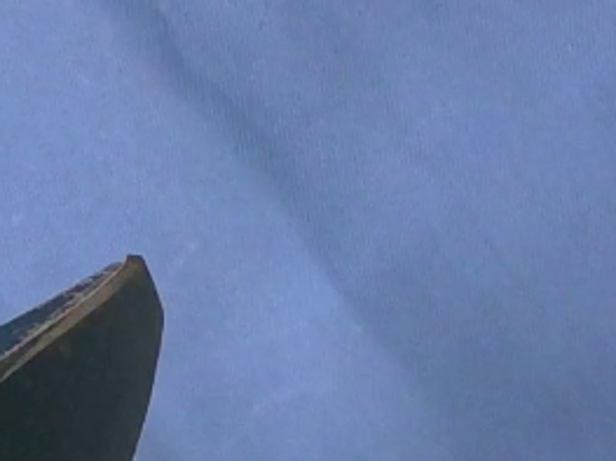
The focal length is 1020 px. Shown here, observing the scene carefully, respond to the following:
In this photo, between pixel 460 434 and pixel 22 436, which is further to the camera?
pixel 460 434

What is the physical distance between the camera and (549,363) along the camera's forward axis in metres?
0.243

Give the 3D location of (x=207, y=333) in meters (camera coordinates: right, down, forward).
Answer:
(-0.022, 0.024, 0.244)

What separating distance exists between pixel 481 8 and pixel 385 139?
0.129ft

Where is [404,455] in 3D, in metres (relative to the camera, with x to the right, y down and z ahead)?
(0.024, 0.053, 0.244)

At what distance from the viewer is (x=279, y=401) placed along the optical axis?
0.244 meters

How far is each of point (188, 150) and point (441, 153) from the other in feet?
0.195

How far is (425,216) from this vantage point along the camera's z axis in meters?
0.241

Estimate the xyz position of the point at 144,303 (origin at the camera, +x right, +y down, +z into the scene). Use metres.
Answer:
(-0.022, 0.010, 0.148)

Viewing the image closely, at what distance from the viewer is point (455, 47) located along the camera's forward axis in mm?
239

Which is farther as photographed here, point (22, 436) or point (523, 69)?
point (523, 69)

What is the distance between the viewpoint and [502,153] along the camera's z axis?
24.0cm

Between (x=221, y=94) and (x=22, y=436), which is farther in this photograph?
(x=221, y=94)

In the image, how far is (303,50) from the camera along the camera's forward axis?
0.240m

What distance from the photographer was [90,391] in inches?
4.99

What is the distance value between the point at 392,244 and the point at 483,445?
0.175 ft

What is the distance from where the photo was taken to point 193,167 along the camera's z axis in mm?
242

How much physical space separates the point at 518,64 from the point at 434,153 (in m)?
0.030

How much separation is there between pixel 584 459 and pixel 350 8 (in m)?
0.123

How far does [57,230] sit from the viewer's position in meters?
0.243

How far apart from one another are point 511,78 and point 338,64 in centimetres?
4.2
